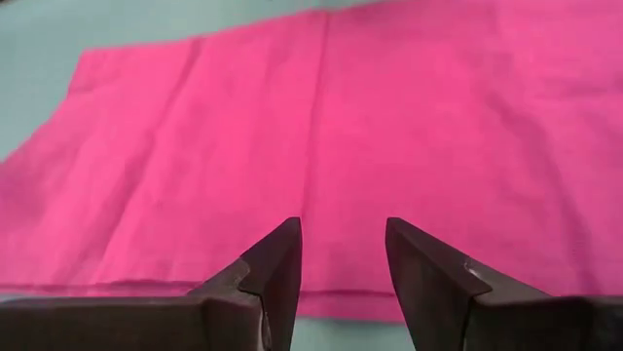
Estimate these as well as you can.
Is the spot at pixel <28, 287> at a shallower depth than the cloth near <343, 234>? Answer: No.
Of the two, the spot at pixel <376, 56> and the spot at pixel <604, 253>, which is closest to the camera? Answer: The spot at pixel <604, 253>.
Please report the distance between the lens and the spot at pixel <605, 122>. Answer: 154 mm.
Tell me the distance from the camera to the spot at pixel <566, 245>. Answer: 127 mm.
